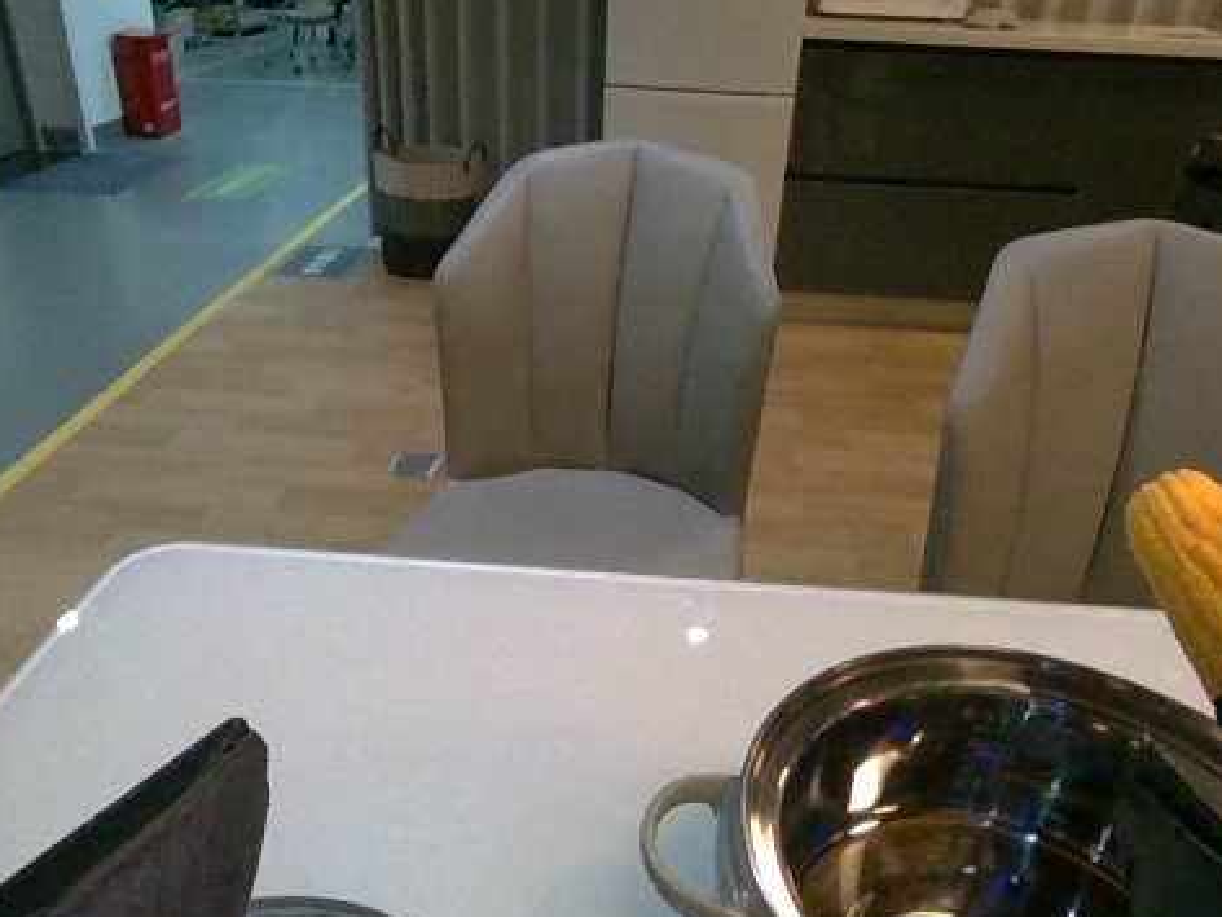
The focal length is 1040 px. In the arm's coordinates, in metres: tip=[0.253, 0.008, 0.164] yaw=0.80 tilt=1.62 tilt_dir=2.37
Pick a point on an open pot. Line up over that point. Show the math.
Open pot: at (904, 685)
Going straight down, the gripper lands: below the image
Gap right in the image ≈ 0.141 m
Gap up in the image ≈ 0.307 m
Image right, in the arm's axes = (cos(yaw), sin(yaw)) = (cos(0.80), sin(0.80)) = (0.697, 0.717)
Image up, in the arm's axes = (-sin(yaw), cos(yaw)) = (-0.717, 0.697)
Move = gap right × image right + gap up × image up = 0.141 × (0.697, 0.717) + 0.307 × (-0.717, 0.697) = (-0.122, 0.315) m
New position = tip + move = (0.253, 0.008) + (-0.122, 0.315) = (0.131, 0.323) m
Distance to move = √((-0.122)² + 0.315²) = 0.338 m
Already lined up (within 0.02 m)? 0.338 ≥ 0.02, so no
